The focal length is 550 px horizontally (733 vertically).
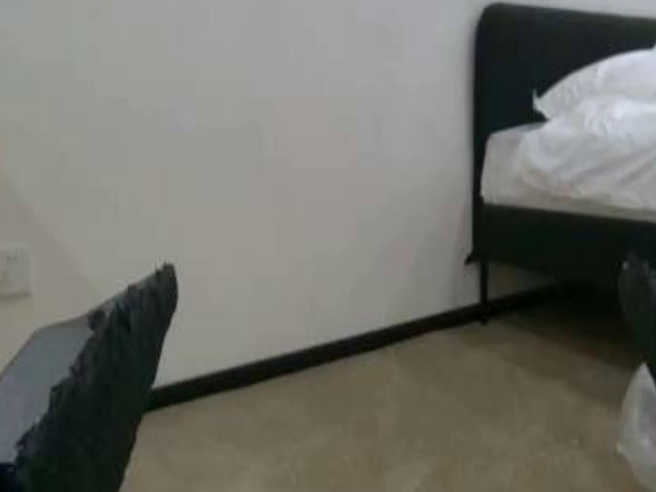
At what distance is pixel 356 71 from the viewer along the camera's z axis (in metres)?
1.717

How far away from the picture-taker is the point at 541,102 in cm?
190.5

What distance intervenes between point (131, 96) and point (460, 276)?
3.873 ft

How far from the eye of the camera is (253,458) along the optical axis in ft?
4.054

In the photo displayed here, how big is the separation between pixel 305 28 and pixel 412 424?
0.900 m

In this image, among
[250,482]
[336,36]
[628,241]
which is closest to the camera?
[250,482]

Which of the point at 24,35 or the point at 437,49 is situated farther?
the point at 437,49

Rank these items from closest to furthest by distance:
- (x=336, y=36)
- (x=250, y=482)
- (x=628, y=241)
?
(x=250, y=482) < (x=628, y=241) < (x=336, y=36)

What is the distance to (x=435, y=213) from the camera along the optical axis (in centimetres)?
190.3

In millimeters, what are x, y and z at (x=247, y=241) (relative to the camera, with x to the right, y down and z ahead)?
(-227, -7, 1586)

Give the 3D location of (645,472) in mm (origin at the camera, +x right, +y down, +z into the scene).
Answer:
(577, 308, 939)

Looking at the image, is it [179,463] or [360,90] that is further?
[360,90]

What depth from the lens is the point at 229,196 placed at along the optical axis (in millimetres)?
1557

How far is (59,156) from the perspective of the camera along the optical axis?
136.1cm

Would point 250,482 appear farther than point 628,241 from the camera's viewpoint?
No

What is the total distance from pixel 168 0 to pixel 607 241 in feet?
4.130

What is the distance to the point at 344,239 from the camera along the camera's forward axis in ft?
5.696

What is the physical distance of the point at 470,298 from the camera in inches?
78.73

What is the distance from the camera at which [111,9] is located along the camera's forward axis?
138.6 cm

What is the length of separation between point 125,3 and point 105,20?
57mm

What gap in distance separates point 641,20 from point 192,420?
81.92 inches

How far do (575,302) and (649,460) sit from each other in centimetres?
121.0

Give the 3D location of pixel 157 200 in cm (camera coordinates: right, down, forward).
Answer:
(-44.4, -8.8, 146.8)
